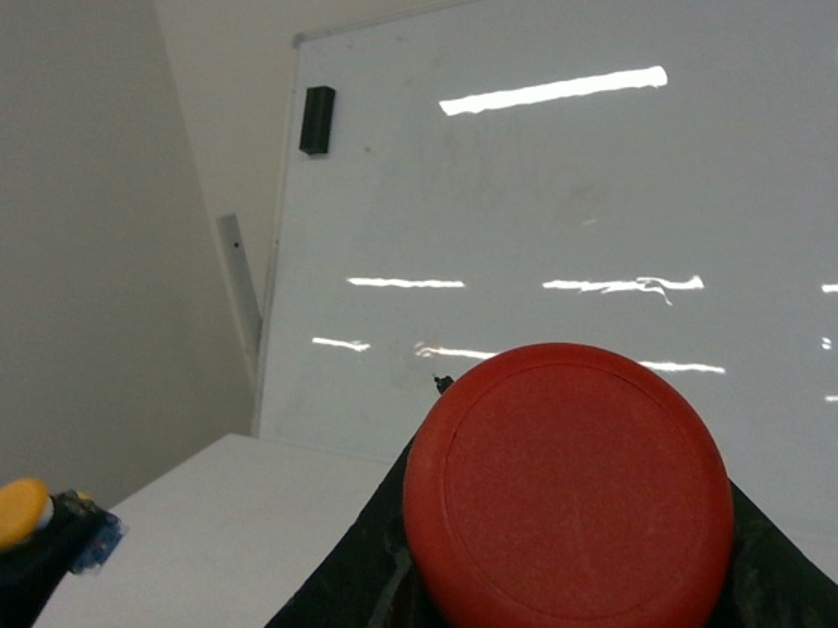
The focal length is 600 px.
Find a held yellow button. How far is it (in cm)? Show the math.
Pixel: (18, 508)
Endpoints: (26, 478), (26, 540)
Size in pixels = 540 − 478 = 62 px
True size ≈ 3.5 cm
Depth = focal length × true size / size in pixels = 600 × 3.5 / 62 = 33.9 cm
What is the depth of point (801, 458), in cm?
70.7
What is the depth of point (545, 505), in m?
0.07
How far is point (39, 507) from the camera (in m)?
0.36
